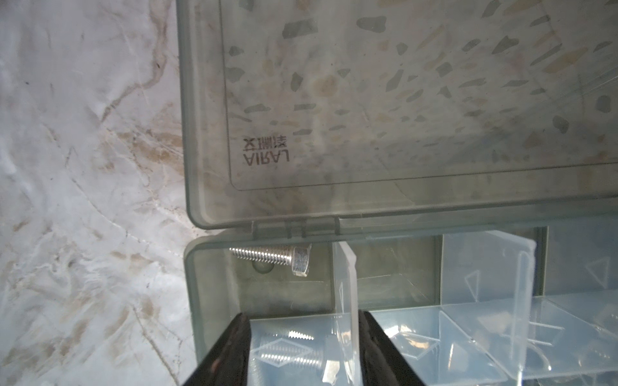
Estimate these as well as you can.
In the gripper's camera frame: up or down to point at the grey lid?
up
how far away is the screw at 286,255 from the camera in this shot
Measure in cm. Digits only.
14.6
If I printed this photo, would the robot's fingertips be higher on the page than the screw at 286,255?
no
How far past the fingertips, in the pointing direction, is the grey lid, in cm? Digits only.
9.0
